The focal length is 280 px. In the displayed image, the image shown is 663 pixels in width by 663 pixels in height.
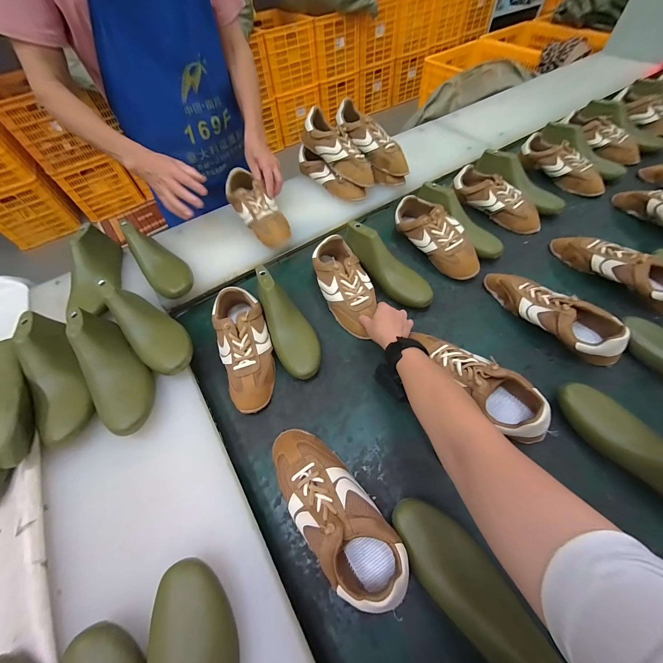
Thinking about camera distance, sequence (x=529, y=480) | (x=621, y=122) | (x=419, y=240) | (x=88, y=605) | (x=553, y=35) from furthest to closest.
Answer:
(x=553, y=35) → (x=621, y=122) → (x=419, y=240) → (x=88, y=605) → (x=529, y=480)

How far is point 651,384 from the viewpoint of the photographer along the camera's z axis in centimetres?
48.8

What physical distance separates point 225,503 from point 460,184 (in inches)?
33.88

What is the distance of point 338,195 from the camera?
2.379 ft

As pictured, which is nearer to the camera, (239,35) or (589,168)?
(239,35)

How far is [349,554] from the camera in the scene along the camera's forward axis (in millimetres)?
381

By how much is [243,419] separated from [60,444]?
260mm

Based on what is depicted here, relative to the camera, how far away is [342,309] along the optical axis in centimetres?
57.3

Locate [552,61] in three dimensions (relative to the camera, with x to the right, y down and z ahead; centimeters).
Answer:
(101.7, -124.5, 128.6)

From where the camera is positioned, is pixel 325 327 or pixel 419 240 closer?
pixel 325 327

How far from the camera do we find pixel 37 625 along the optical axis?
0.324 m

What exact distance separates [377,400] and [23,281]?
86.1 centimetres

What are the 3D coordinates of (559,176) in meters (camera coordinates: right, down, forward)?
(0.614, -0.419, 0.752)

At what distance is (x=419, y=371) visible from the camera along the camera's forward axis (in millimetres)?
356

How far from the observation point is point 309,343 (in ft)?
1.745

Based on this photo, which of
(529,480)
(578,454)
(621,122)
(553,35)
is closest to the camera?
(529,480)

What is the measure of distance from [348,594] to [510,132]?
3.989 feet

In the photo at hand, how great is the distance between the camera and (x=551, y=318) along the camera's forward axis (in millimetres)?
496

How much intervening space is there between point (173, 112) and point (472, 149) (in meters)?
0.810

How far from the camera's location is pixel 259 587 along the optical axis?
336 mm

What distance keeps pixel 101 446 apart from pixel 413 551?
1.543ft

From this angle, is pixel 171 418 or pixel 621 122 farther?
pixel 621 122

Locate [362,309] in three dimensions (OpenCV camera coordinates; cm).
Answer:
(6.2, -4.4, 56.0)
